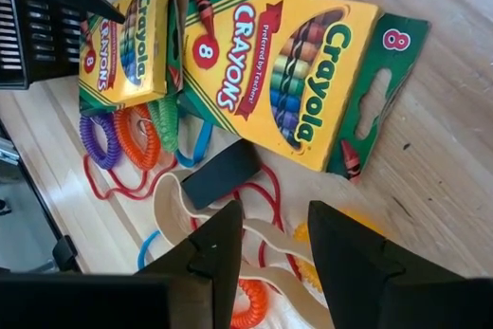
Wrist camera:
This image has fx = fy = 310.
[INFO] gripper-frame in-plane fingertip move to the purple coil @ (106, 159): left by 12.7 centimetres; down by 3.4 centimetres
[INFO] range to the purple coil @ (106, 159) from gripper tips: 19.3 centimetres
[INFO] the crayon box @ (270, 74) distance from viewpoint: 13.9 centimetres
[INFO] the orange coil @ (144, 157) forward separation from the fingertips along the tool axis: 11.0 centimetres
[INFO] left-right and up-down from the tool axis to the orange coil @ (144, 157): left by 8.4 centimetres; down by 2.0 centimetres
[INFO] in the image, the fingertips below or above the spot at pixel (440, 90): below
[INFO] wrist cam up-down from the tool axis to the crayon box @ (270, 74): up by 4.3 centimetres
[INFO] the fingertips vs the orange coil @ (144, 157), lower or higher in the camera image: lower
